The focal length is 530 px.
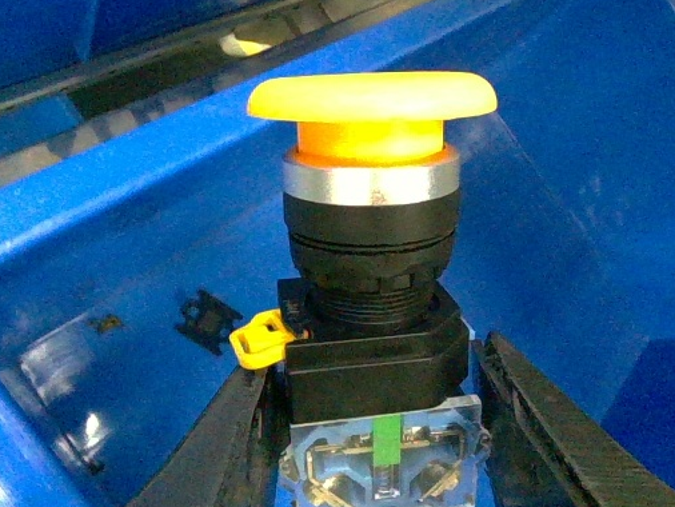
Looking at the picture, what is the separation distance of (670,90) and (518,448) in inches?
15.94

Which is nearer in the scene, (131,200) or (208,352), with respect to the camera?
(131,200)

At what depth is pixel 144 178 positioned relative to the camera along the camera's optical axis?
0.151 meters

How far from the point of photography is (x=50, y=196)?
13.8cm

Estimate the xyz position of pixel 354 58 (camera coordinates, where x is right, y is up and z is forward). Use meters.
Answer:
(0.006, 0.072, 0.192)

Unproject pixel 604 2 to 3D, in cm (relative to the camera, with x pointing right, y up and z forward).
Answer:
(19.5, 18.4, 37.8)

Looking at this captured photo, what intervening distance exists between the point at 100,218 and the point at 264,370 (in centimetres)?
9.1

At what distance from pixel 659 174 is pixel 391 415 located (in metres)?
0.430

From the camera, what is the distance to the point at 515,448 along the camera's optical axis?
0.265 feet

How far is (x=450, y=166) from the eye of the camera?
0.081 meters

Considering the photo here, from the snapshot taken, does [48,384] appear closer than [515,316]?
Yes

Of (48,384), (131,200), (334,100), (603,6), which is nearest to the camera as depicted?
(334,100)

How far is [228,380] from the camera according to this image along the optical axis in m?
0.082

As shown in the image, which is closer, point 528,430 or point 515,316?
point 528,430

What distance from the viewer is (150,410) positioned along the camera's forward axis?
28.1cm

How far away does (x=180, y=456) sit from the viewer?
0.232ft

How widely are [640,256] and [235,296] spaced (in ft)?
1.196

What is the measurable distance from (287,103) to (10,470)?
0.348ft

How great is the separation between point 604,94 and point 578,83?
0.074 feet

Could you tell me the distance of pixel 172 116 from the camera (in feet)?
0.524

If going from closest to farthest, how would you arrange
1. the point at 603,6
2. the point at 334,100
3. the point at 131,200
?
1. the point at 334,100
2. the point at 131,200
3. the point at 603,6

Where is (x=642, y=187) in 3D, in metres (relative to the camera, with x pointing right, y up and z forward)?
(0.255, 0.055, 0.440)

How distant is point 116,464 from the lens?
0.876 feet
